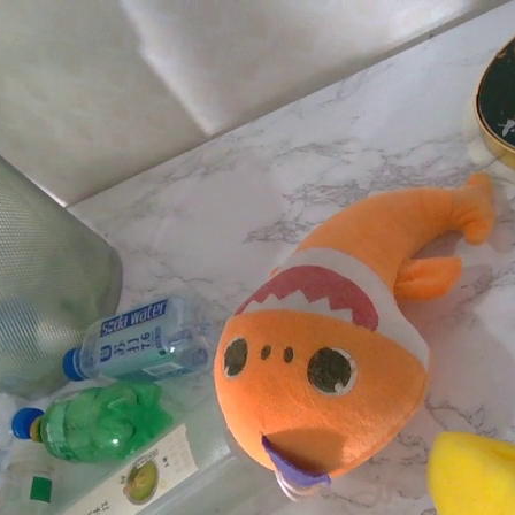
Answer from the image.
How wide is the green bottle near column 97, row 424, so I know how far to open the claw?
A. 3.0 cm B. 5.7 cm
B
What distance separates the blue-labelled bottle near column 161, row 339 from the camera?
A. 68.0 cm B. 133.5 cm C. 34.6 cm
C
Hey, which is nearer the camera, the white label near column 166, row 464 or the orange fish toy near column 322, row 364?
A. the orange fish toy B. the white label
A
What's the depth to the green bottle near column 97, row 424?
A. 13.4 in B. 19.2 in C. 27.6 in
A
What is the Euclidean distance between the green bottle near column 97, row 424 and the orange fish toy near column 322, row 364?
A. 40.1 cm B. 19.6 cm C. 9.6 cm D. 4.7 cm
B
